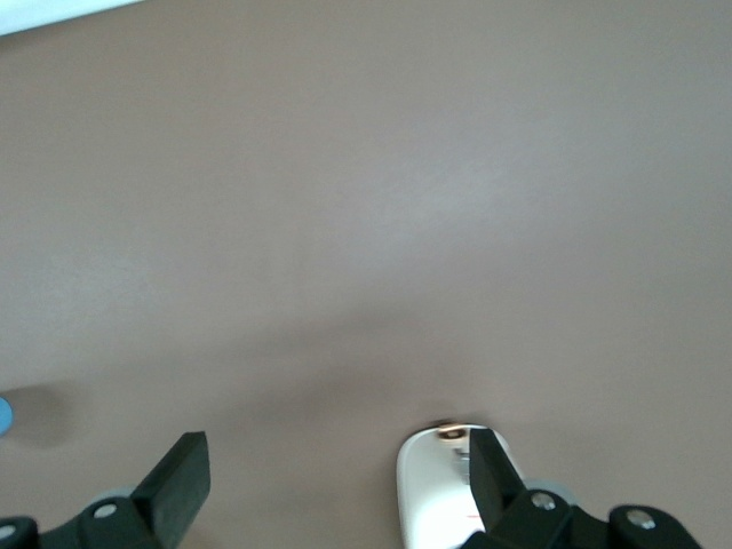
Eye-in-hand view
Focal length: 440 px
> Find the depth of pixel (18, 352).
59.3 cm.
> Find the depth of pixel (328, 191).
55.8 cm.
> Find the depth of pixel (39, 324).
58.8 cm.
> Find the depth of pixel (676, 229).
54.1 cm.
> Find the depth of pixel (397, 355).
56.9 cm.
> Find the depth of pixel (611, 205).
54.3 cm.
